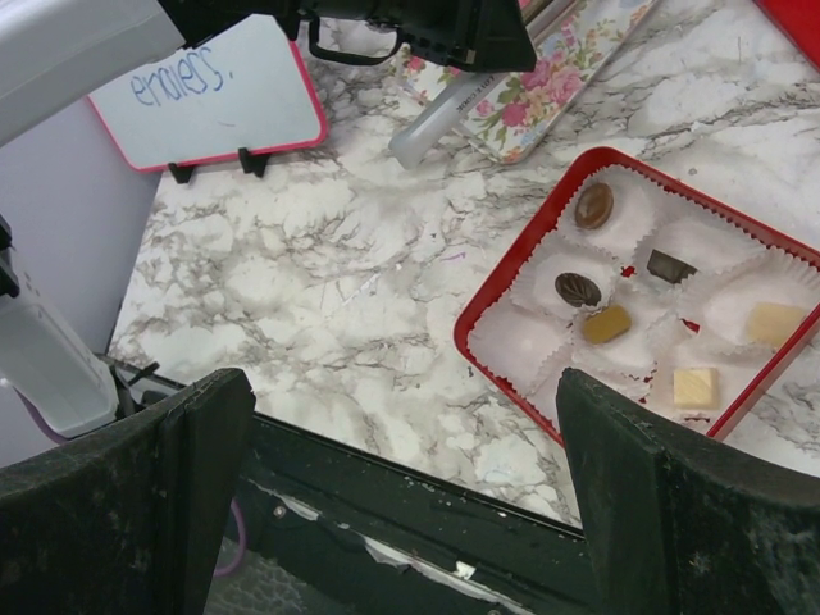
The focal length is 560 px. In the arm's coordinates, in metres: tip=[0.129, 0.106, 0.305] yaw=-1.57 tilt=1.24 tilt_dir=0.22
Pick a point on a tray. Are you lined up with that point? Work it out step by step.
Tray: at (634, 381)
Where the gripper would land if lowered vertically: (643, 445)
Error right in the picture ~ 0.002 m
Error up in the picture ~ 0.043 m
Picture right, in the arm's axes = (cos(yaw), sin(yaw)) = (cos(-1.57), sin(-1.57)) = (0.001, -1.000)
Picture up, in the arm's axes = (-sin(yaw), cos(yaw)) = (1.000, 0.001)
Move = error right * picture right + error up * picture up = 0.002 * (0.001, -1.000) + 0.043 * (1.000, 0.001) = (0.043, -0.002) m
New position = tip + move = (0.129, 0.106) + (0.043, -0.002) = (0.172, 0.104) m
Distance to move = sqrt(0.043**2 + (-0.002)**2) = 0.043 m
Lined up (within 0.02 m)? 0.043 >= 0.02, so no
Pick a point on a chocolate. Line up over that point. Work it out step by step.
Chocolate: at (596, 197)
Where the gripper would land if lowered vertically: (643, 445)
Error right in the picture ~ -0.007 m
Error up in the picture ~ 0.183 m
Picture right, in the arm's axes = (cos(yaw), sin(yaw)) = (cos(-1.57), sin(-1.57)) = (0.001, -1.000)
Picture up, in the arm's axes = (-sin(yaw), cos(yaw)) = (1.000, 0.001)
Move = error right * picture right + error up * picture up = -0.007 * (0.001, -1.000) + 0.183 * (1.000, 0.001) = (0.183, 0.007) m
New position = tip + move = (0.129, 0.106) + (0.183, 0.007) = (0.312, 0.113) m
Distance to move = sqrt(0.183**2 + 0.007**2) = 0.183 m
Lined up already (within 0.02 m)? 0.183 >= 0.02, so no
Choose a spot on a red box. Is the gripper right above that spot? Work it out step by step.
Red box: at (596, 159)
Where the gripper would land if lowered vertically: (643, 445)
Error right in the picture ~ 0.002 m
Error up in the picture ~ 0.201 m
Picture right, in the arm's axes = (cos(yaw), sin(yaw)) = (cos(-1.57), sin(-1.57)) = (0.001, -1.000)
Picture up, in the arm's axes = (-sin(yaw), cos(yaw)) = (1.000, 0.001)
Move = error right * picture right + error up * picture up = 0.002 * (0.001, -1.000) + 0.201 * (1.000, 0.001) = (0.201, -0.002) m
New position = tip + move = (0.129, 0.106) + (0.201, -0.002) = (0.330, 0.104) m
Distance to move = sqrt(0.201**2 + (-0.002)**2) = 0.201 m
Lined up (within 0.02 m)? 0.201 >= 0.02, so no
